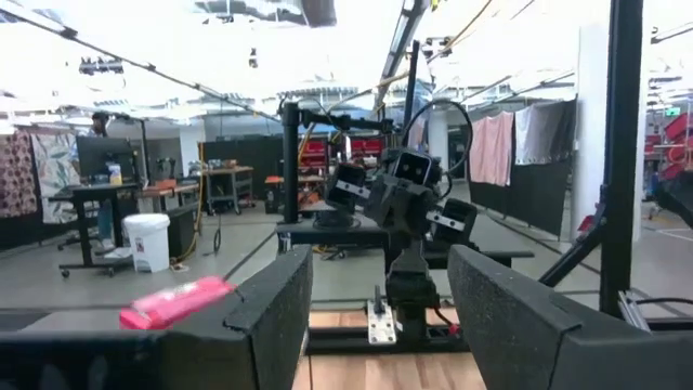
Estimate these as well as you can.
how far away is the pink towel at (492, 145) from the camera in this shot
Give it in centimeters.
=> 566.7 cm
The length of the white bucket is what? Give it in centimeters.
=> 61.2 cm
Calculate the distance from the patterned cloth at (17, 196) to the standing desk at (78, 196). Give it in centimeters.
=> 200.1 cm
